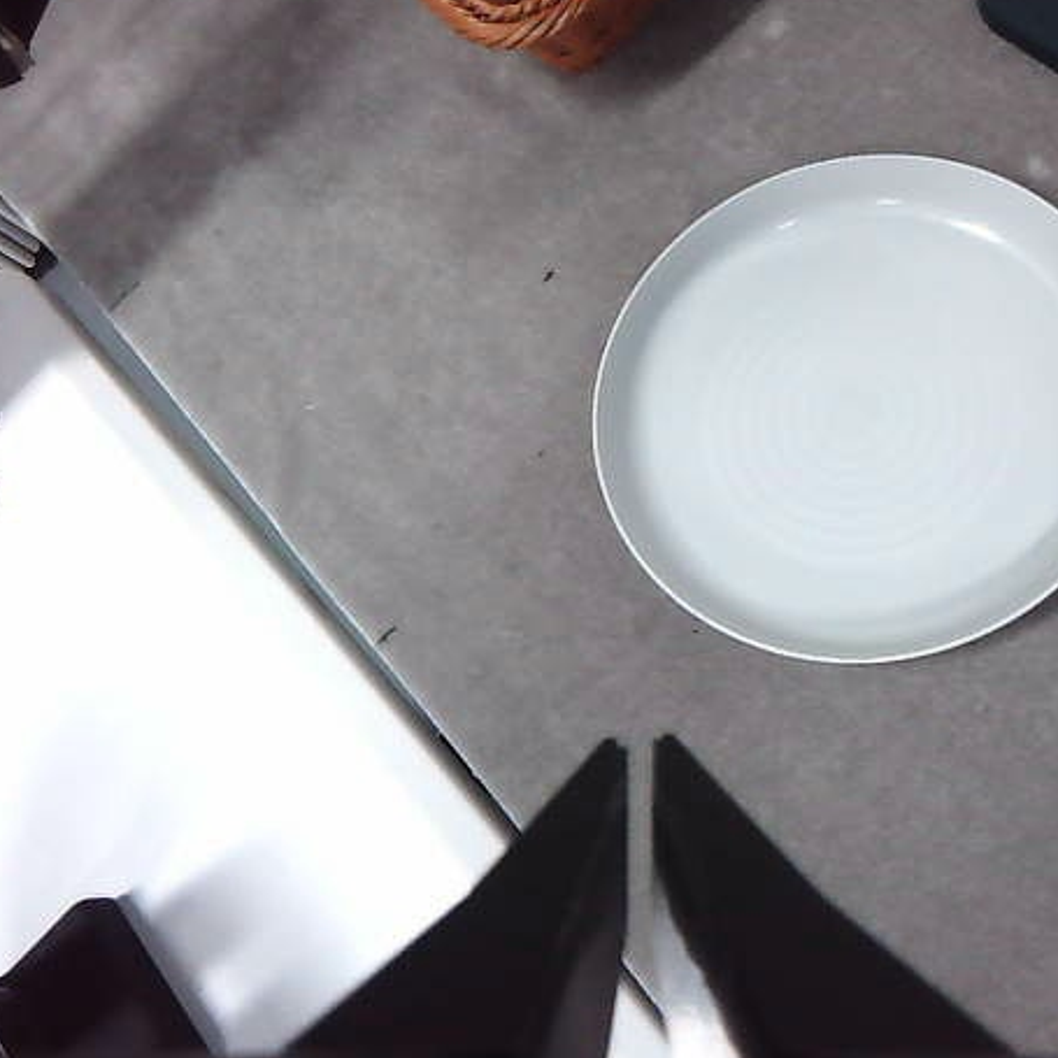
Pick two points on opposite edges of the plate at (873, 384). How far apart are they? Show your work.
Real size ≈ 18.5 cm
Edges: (870, 156), (870, 661)
Size in the image = 661 − 156 = 505 px
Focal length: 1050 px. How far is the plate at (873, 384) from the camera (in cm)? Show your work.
Distance from the camera = focal length × real size / size in the image = 1050 × 18.5 / 505 = 38.5 cm
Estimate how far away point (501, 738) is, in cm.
38.0
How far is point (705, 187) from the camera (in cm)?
42.0
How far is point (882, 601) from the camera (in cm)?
35.2
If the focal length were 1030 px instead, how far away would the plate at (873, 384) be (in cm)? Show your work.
Distance from the camera = focal length × real size / size in the image = 1030 × 18.5 / 505 = 37.7 cm
